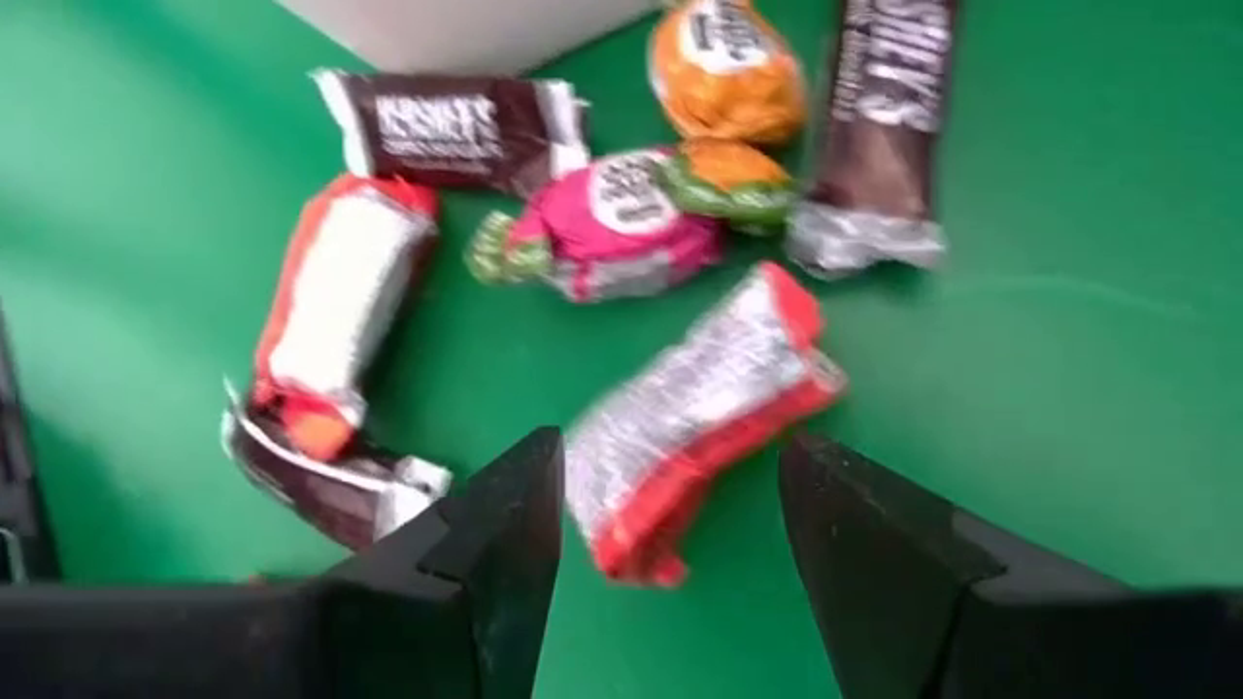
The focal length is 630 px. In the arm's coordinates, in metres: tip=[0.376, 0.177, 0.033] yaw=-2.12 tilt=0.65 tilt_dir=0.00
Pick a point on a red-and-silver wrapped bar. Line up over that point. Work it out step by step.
Red-and-silver wrapped bar: at (700, 416)
Going straight down, the gripper lands at: (682, 458)
Offset right in the picture ≈ 0.004 m
Offset up in the picture ≈ 0.007 m
Picture right, in the arm's axes = (cos(yaw), sin(yaw)) = (cos(-2.12), sin(-2.12)) = (-0.522, -0.853)
Picture up, in the arm's axes = (-sin(yaw), cos(yaw)) = (0.853, -0.522)
Move = offset right × picture right + offset up × picture up = 0.004 × (-0.522, -0.853) + 0.007 × (0.853, -0.522) = (0.004, -0.007) m
Goal = tip + move = (0.376, 0.177) + (0.004, -0.007) = (0.380, 0.170) m
Distance to move = √(0.004² + (-0.007)²) = 0.008 m
Lined up already (within 0.02 m)? 0.008 < 0.02, so yes
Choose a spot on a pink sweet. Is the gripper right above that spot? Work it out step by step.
Pink sweet: at (604, 224)
Going straight down, the gripper lands at: (682, 458)
Offset right in the picture ≈ -0.017 m
Offset up in the picture ≈ 0.048 m
Picture right, in the arm's axes = (cos(yaw), sin(yaw)) = (cos(-2.12), sin(-2.12)) = (-0.522, -0.853)
Picture up, in the arm's axes = (-sin(yaw), cos(yaw)) = (0.853, -0.522)
Move = offset right × picture right + offset up × picture up = -0.017 × (-0.522, -0.853) + 0.048 × (0.853, -0.522) = (0.050, -0.011) m
Goal = tip + move = (0.376, 0.177) + (0.050, -0.011) = (0.426, 0.166) m
Distance to move = √(0.050² + (-0.011)²) = 0.051 m
Lined up (within 0.02 m)? 0.051 ≥ 0.02, so no
